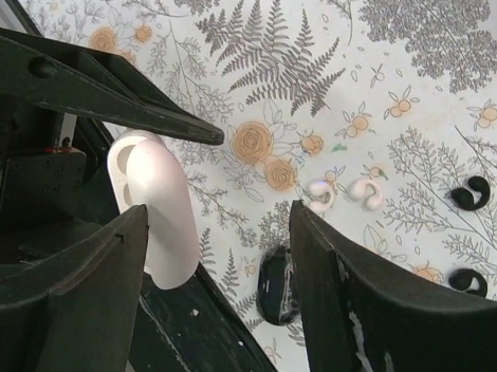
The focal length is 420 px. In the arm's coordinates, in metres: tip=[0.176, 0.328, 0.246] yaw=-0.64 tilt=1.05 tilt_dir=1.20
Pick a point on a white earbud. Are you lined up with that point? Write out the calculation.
White earbud: pixel (356, 192)
Spot straight below the gripper: (333, 213)
Gap right in the picture ≈ 0.021 m
Gap up in the picture ≈ 0.017 m
Picture right, in the arm's axes = (cos(yaw), sin(yaw)) = (cos(-0.64), sin(-0.64)) = (0.802, -0.597)
Picture up, in the arm's axes = (-sin(yaw), cos(yaw)) = (0.597, 0.802)
Move = gap right × picture right + gap up × picture up = 0.021 × (0.802, -0.597) + 0.017 × (0.597, 0.802) = (0.027, 0.001) m
Target = tip + move = (0.176, 0.328) + (0.027, 0.001) = (0.203, 0.329) m
Length of the move = √(0.027² + 0.001²) = 0.027 m
Lined up (within 0.02 m)? 0.027 ≥ 0.02, so no
